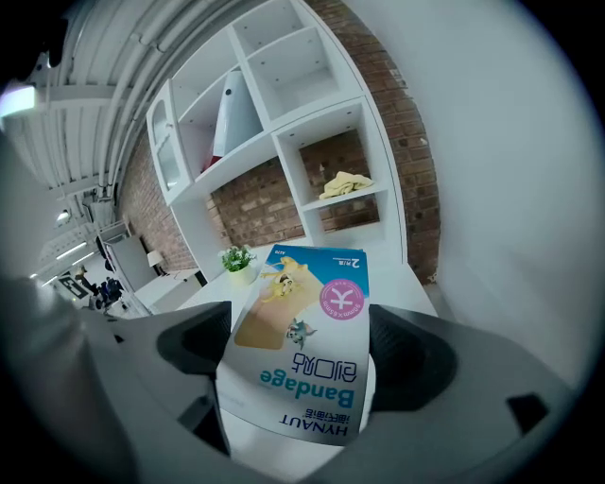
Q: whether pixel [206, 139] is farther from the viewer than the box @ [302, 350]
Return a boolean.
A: True
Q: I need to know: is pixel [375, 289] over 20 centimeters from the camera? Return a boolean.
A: True
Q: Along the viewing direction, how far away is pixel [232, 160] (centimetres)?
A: 47.2 centimeters.
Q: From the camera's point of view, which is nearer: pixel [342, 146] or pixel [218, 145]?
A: Pixel [218, 145].
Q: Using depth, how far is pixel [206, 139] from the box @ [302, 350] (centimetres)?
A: 91.7 centimeters.
